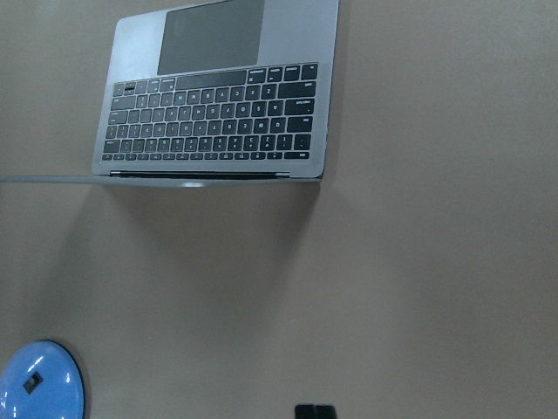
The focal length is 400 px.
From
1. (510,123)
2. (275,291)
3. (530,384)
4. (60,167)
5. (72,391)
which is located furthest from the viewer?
(60,167)

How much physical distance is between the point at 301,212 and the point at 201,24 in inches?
10.31

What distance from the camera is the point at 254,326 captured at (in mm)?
398

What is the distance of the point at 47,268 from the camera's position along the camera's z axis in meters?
0.523

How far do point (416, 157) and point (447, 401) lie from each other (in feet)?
0.672

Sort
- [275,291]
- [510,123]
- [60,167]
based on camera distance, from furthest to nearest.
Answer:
[60,167] > [275,291] > [510,123]

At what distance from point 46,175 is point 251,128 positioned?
0.320m

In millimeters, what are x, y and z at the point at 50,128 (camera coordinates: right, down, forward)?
(-324, -112, 566)

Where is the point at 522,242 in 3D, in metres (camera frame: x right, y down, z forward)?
(0.193, 0.027, 0.321)

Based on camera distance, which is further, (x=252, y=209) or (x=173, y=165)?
(x=173, y=165)

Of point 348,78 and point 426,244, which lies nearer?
point 426,244

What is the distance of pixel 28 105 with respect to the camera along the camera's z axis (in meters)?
0.595

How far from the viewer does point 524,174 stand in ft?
1.076

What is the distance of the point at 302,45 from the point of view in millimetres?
419

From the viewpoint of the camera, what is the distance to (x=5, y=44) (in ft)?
2.112

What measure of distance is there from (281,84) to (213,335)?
26.9cm

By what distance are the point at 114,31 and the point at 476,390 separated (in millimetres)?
587

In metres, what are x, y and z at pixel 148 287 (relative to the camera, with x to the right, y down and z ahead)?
(-0.148, 0.090, 0.455)

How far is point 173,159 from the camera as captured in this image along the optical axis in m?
0.460

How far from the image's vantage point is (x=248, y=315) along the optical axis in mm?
402

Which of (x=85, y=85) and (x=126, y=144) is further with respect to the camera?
(x=85, y=85)

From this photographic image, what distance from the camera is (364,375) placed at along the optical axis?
13.80 inches

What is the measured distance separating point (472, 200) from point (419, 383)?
15.9cm
